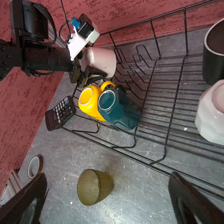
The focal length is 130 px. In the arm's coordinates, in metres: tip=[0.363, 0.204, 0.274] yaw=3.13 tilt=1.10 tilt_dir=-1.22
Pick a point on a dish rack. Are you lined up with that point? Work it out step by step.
Dish rack: at (151, 19)
Spot straight below the gripper: (170, 182)
Gap right in the picture ~ 0.061 m (as if seen from straight overhead; perspective puts the point's pixel left of the landing spot)
Gap up in the picture ~ 0.350 m
Picture right, in the arm's axes = (cos(yaw), sin(yaw)) = (cos(3.13), sin(3.13)) = (-1.000, 0.012)
Picture up, in the arm's axes = (-sin(yaw), cos(yaw)) = (-0.012, -1.000)
Move = gap right * picture right + gap up * picture up = 0.061 * (-1.000, 0.012) + 0.350 * (-0.012, -1.000) = (-0.065, -0.349) m
New position = tip + move = (0.363, 0.204) + (-0.065, -0.349) = (0.298, -0.145) m
Distance to move = sqrt((-0.065)**2 + (-0.349)**2) = 0.355 m
Lined up (within 0.02 m)? 0.355 >= 0.02, so no
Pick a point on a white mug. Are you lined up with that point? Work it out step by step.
White mug: at (103, 58)
Spot straight below the gripper: (170, 182)
Gap right in the picture ~ -0.082 m
Gap up in the picture ~ 0.294 m
Picture right, in the arm's axes = (cos(yaw), sin(yaw)) = (cos(3.13), sin(3.13)) = (-1.000, 0.012)
Picture up, in the arm's axes = (-sin(yaw), cos(yaw)) = (-0.012, -1.000)
Move = gap right * picture right + gap up * picture up = -0.082 * (-1.000, 0.012) + 0.294 * (-0.012, -1.000) = (0.078, -0.295) m
New position = tip + move = (0.363, 0.204) + (0.078, -0.295) = (0.441, -0.091) m
Distance to move = sqrt(0.078**2 + (-0.295)**2) = 0.305 m
Lined up (within 0.02 m)? 0.305 >= 0.02, so no
